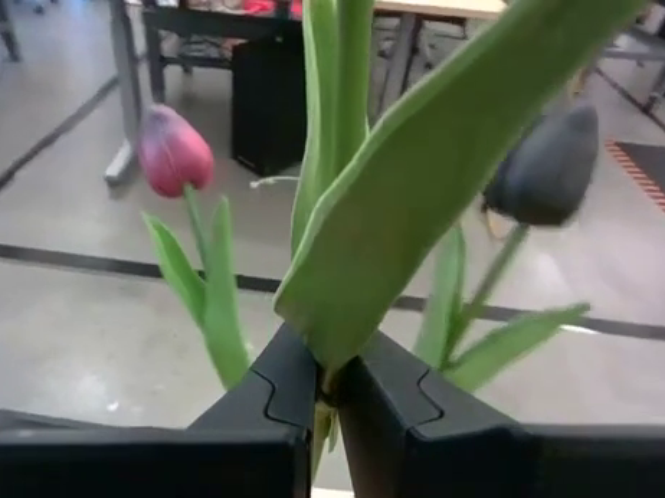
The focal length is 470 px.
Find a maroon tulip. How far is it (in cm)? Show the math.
Pixel: (176, 148)
Opposite edges: (156, 104), (186, 184)
Size in the image = sqrt((186 - 156)^2 + (184 - 104)^2) = 85 px
Physical size ≈ 4.2 cm
Distance = focal length * physical size / size in the image = 470 * 4.2 / 85 = 23.2 cm
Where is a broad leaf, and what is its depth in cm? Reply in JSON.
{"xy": [435, 159], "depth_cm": 7.6}
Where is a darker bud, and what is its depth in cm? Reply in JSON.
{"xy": [544, 164], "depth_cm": 14.5}
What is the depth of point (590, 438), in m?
0.035
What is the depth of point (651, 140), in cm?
284.5
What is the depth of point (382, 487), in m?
0.070
